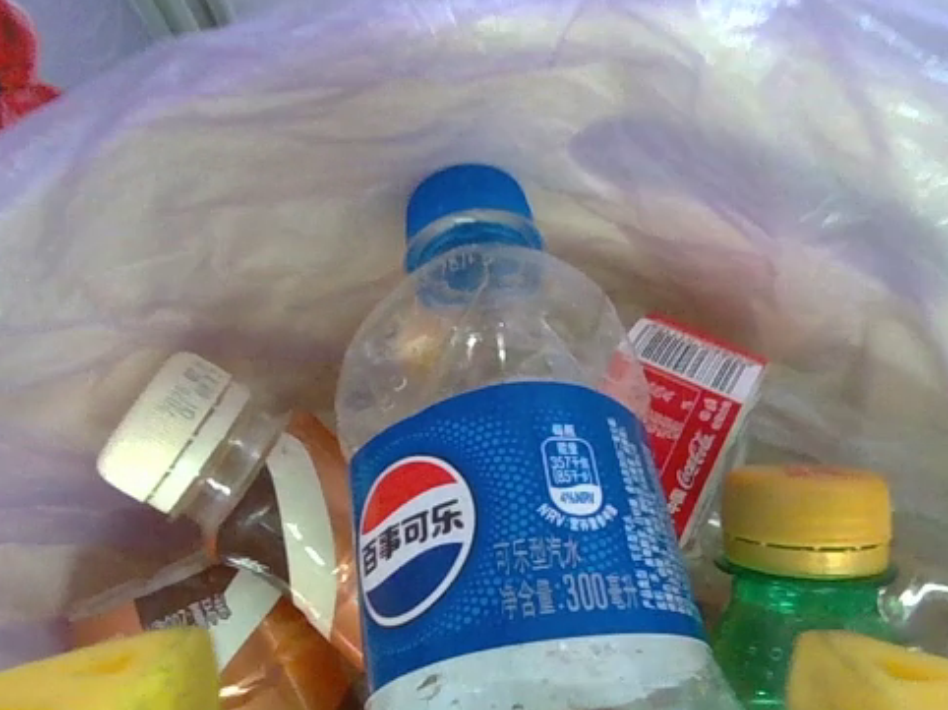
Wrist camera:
### The yellow cap seen at 793,520 or the blue cap seen at 461,189, which one's closer? Answer in a sentence.
Of the blue cap seen at 461,189 and the yellow cap seen at 793,520, the lower depth value goes to the yellow cap.

### I'm wondering whether the yellow cap seen at 793,520 is less wide than 3.6 centimetres.
Yes.

### how long is the yellow cap seen at 793,520
Answer in a sentence.
A ruler laid along the yellow cap seen at 793,520 would read about 2.8 centimetres.

